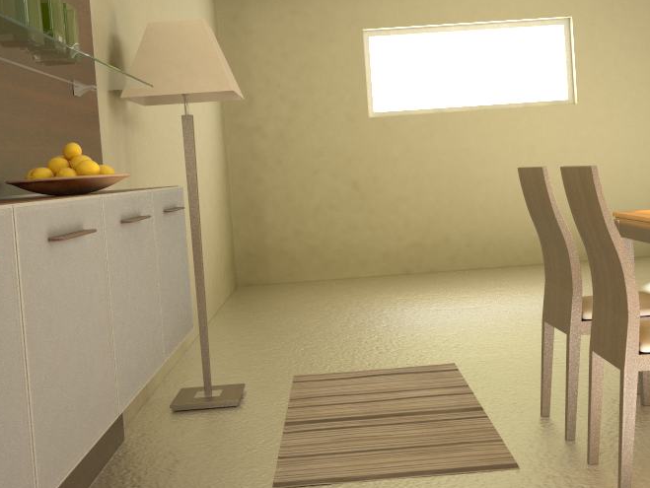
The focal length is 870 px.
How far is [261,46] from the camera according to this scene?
8.27 meters

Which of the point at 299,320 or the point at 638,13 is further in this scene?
the point at 638,13

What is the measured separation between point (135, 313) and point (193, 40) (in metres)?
1.80

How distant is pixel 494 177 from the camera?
8.36 metres

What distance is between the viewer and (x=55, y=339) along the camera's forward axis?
5.95ft

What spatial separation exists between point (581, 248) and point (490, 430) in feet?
17.6

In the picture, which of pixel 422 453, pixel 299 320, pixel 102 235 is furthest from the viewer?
pixel 299 320

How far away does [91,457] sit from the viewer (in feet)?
10.5

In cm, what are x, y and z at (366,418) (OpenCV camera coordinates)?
(18, 73, 372)

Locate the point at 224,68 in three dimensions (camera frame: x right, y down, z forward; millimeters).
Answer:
(-449, -785, 3901)

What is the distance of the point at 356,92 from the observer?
8.31 meters

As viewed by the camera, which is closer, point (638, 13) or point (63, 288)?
point (63, 288)

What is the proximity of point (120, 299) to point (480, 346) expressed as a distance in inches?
118

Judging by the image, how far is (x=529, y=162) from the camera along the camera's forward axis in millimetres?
8350

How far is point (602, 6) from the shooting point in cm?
822

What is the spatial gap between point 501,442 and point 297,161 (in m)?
5.40

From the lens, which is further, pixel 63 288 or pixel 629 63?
pixel 629 63

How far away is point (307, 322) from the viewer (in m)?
6.18

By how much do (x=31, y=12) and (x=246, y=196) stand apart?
621 cm

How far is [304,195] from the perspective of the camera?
27.5 ft

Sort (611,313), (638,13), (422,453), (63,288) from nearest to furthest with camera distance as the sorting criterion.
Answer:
(63,288) → (611,313) → (422,453) → (638,13)

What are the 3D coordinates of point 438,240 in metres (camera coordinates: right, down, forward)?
(1.10, -0.04, 8.42)

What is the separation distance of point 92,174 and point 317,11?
6.21 meters
